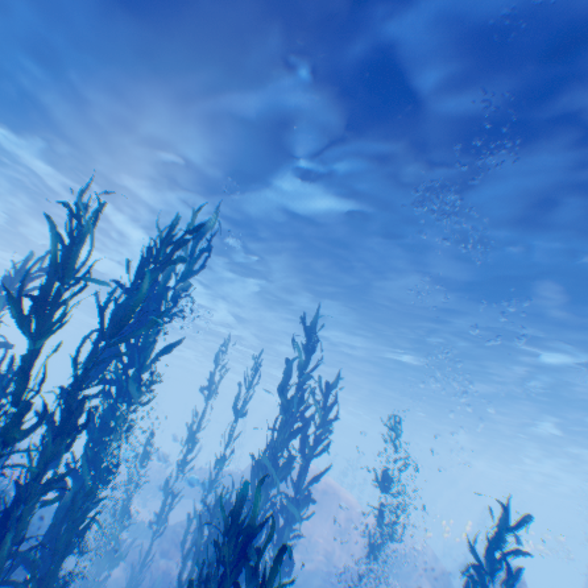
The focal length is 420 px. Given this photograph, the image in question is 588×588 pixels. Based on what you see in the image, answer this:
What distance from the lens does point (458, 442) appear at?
4499cm

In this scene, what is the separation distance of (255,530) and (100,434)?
3.44m

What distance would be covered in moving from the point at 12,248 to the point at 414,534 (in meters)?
33.0

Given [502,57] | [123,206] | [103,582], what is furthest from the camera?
[123,206]

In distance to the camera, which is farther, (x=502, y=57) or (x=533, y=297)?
(x=533, y=297)

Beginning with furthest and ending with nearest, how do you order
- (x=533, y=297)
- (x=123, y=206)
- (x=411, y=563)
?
1. (x=411, y=563)
2. (x=123, y=206)
3. (x=533, y=297)

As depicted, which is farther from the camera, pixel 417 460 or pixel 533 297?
pixel 417 460

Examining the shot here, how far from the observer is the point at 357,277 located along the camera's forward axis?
16.6 meters

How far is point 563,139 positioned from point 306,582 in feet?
57.0

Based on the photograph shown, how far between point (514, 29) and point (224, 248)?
12.9 m

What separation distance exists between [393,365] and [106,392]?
21578 millimetres

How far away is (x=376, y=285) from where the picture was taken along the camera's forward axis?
1673 cm

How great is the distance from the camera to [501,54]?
744 centimetres

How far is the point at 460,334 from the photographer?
1849 centimetres

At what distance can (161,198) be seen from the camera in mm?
15673

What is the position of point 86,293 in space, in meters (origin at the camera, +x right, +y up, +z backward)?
(-18.78, 0.00, -36.74)

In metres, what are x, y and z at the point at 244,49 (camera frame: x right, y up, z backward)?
(-1.03, 4.88, -8.75)

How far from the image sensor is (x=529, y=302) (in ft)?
47.1

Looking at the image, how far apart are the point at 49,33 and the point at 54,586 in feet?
37.2

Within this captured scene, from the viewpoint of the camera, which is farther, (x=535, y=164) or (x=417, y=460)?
(x=417, y=460)

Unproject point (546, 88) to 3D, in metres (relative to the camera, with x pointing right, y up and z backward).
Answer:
(4.24, 3.44, -7.74)

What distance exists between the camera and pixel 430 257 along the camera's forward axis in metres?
13.7

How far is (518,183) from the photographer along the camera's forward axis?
9.85 m
